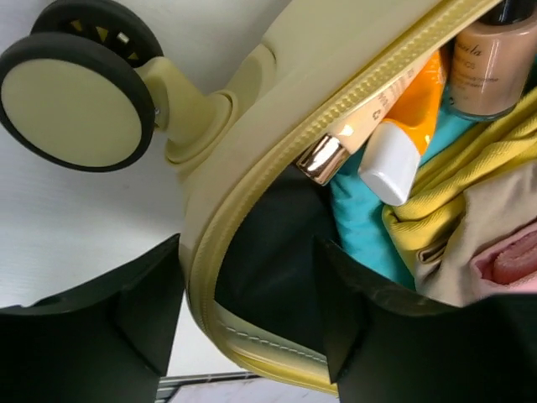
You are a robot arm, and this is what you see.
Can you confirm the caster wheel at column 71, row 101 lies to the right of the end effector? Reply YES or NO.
NO
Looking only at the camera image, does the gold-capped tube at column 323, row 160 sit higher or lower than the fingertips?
higher
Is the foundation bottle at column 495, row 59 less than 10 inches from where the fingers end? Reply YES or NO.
YES
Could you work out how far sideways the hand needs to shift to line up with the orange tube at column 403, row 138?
right by 2.9 inches
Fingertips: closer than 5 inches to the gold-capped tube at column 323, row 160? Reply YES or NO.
YES
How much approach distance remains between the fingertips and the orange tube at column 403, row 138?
approximately 1.8 inches
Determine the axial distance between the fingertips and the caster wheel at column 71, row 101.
approximately 0.5 inches
